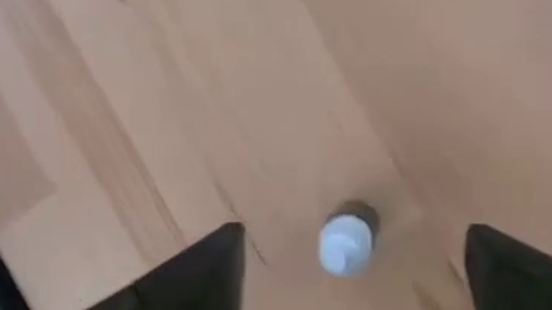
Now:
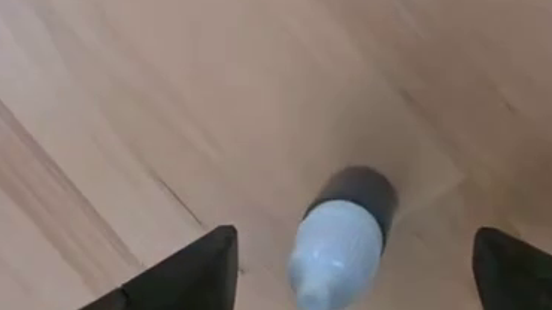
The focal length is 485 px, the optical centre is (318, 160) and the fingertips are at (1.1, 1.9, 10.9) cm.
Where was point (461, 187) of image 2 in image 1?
[420, 221]
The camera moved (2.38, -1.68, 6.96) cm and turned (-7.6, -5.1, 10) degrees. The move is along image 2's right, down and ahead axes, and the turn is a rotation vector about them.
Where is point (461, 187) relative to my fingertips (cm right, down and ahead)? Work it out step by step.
In image 1: (420, 221)
Lens distortion: small
Corrected for the turn = (420, 221) rotated by (7.6, 5.1, -10) degrees = (469, 135)
Shift in y = 135 − 187 = -52 px
Pixels from centre = 135 − 160 = -25 px
Depth = (focal length × move down − pixels from centre × move ahead) ÷ shift = (485 × (-1.68) − (-25) × 6.96) ÷ (-52) = (-814.8 − (-174)) ÷ (-52) = -640.8 ÷ (-52) = 12.3 cm
Right of the camera = (x − centre x) × depth ÷ focal length = (461 − 318) × 12.3 ÷ 485 = 3.6 cm
Down from the camera = (y − centre y) × depth ÷ focal length = (187 − 160) × 12.3 ÷ 485 = 0.7 cm
Offset = (right, down, depth) − fingertips = (3.6, 0.7, 12.3) − (1.1, 1.9, 10.9) = (2.5, -1.2, 1.4) cm
Between the fingers? no
